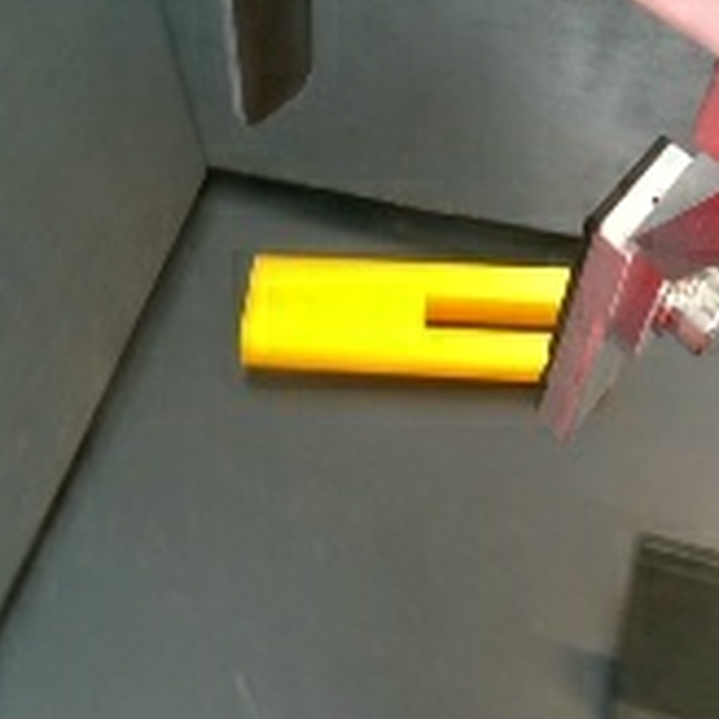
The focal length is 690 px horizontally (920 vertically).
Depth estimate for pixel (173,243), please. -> approximately 0.321 meters
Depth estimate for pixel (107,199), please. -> approximately 0.301 meters
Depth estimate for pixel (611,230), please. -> approximately 0.109 meters
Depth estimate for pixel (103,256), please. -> approximately 0.294 meters
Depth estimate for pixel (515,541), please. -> approximately 0.249 meters
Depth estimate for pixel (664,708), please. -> approximately 0.211 meters
